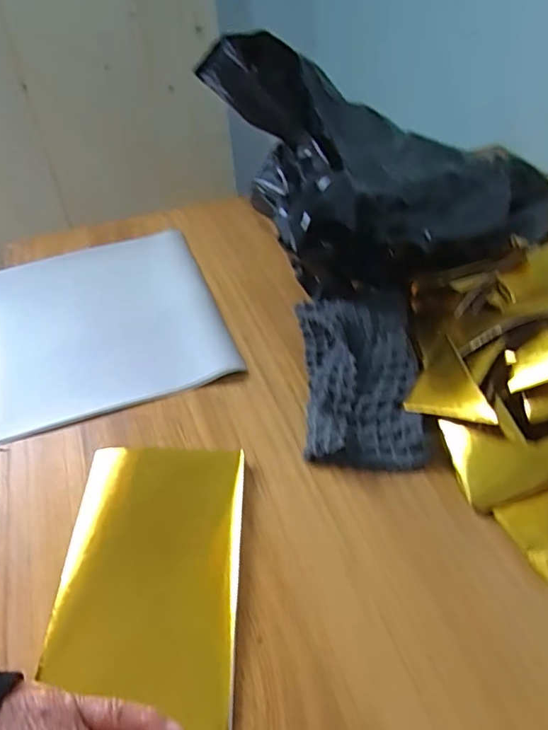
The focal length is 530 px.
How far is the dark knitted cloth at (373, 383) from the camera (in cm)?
43.0
